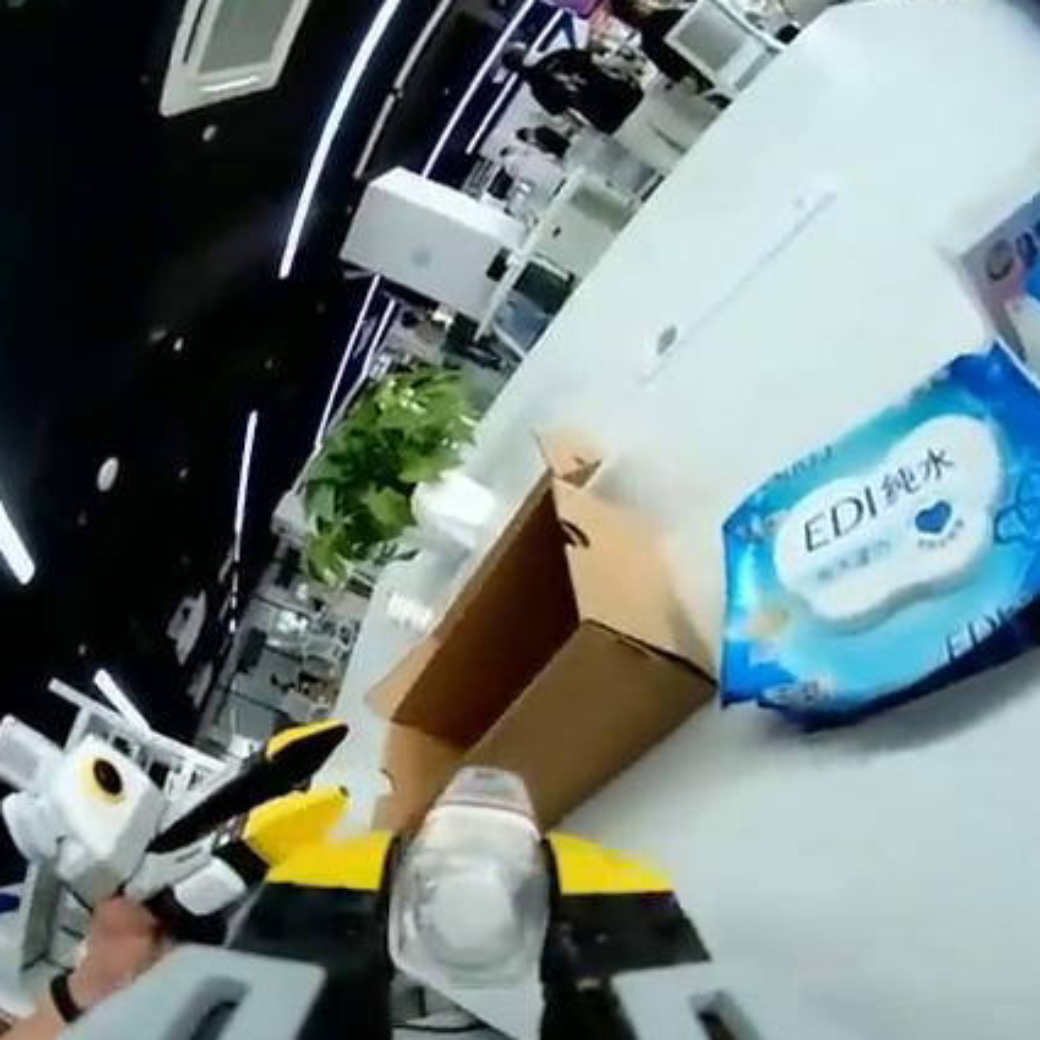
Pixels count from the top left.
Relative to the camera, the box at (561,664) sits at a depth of 23.2cm.
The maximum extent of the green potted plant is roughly 39.5cm.
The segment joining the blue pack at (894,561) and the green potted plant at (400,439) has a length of 68.1cm.
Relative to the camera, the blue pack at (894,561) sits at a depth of 13.1cm.
